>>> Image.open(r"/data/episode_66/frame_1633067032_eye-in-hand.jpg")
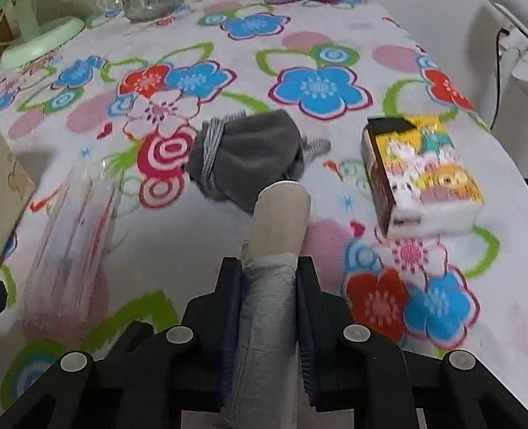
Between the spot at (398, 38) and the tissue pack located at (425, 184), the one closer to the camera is the tissue pack located at (425, 184).
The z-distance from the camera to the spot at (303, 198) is thirteen centimetres.
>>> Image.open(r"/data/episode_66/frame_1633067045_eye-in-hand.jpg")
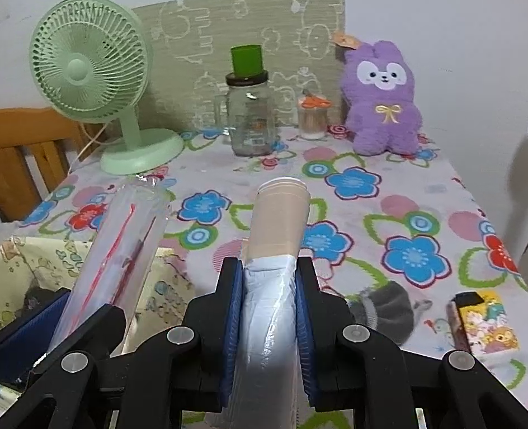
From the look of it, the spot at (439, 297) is thirty-one centimetres from the camera.
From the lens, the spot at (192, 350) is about eight centimetres away.
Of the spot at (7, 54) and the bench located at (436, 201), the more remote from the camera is the spot at (7, 54).
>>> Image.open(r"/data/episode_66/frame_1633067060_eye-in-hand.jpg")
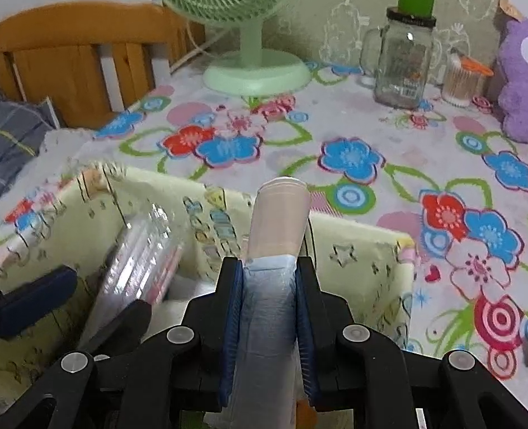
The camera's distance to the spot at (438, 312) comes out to twenty-three centimetres.
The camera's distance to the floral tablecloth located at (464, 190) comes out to thirty-three centimetres.
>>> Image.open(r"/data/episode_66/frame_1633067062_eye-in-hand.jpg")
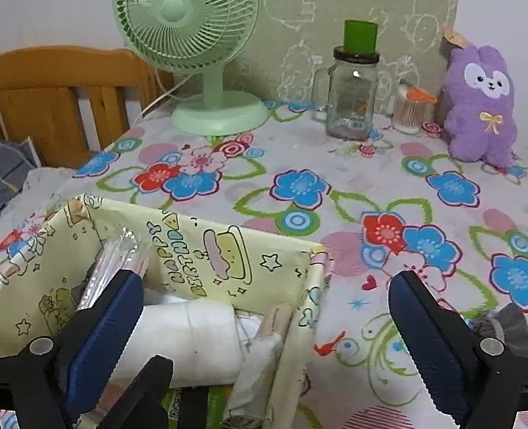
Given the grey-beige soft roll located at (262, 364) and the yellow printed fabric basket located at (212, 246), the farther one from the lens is the yellow printed fabric basket.
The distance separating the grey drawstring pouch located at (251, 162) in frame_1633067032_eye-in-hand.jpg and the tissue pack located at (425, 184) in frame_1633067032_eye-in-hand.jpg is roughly nine centimetres.
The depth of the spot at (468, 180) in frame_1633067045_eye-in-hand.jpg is seventy-four centimetres.
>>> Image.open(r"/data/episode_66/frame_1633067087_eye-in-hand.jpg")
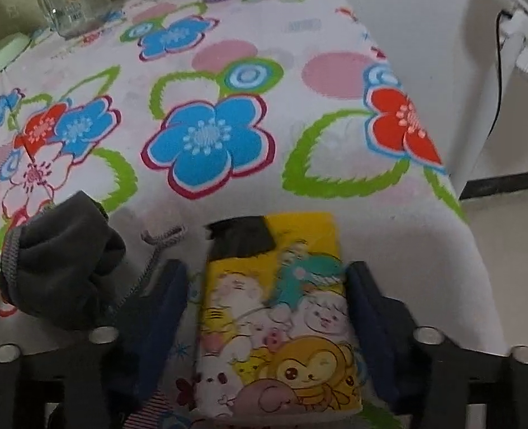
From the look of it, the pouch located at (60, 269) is eleven centimetres from the camera.
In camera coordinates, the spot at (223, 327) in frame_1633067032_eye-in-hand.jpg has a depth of nine centimetres.
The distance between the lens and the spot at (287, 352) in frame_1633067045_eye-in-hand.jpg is ten centimetres.
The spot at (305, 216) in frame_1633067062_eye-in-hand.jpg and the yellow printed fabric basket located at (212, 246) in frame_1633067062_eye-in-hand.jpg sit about eighteen centimetres from each other.
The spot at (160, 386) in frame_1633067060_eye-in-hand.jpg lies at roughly six centimetres from the camera.
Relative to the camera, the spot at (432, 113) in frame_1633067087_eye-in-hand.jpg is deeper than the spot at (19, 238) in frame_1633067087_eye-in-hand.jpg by fifty-five centimetres.
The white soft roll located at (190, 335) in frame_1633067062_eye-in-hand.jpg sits twenty-one centimetres from the camera.
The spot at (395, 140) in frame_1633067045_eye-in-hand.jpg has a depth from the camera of fifty-four centimetres.
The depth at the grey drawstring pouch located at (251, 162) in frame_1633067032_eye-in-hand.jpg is sixteen centimetres.
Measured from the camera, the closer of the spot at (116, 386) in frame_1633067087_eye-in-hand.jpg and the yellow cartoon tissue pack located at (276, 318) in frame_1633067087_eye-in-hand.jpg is the spot at (116, 386) in frame_1633067087_eye-in-hand.jpg.
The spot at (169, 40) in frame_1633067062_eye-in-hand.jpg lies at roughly forty-one centimetres from the camera.
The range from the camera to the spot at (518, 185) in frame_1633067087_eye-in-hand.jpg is ninety-one centimetres.
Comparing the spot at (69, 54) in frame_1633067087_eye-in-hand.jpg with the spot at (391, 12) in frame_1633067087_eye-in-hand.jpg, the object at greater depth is the spot at (391, 12) in frame_1633067087_eye-in-hand.jpg.
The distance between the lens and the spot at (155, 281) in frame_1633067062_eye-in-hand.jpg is twenty-seven centimetres.
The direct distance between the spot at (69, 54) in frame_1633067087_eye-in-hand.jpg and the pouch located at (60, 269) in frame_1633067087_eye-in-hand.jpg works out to thirty-five centimetres.
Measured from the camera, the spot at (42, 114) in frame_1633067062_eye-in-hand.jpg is eighty centimetres away.
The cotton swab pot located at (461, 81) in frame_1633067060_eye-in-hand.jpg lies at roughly forty-five centimetres from the camera.
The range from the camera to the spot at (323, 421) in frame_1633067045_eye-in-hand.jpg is twenty-three centimetres.
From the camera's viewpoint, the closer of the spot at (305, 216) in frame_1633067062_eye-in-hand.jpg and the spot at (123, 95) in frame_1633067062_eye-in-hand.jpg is the spot at (305, 216) in frame_1633067062_eye-in-hand.jpg.
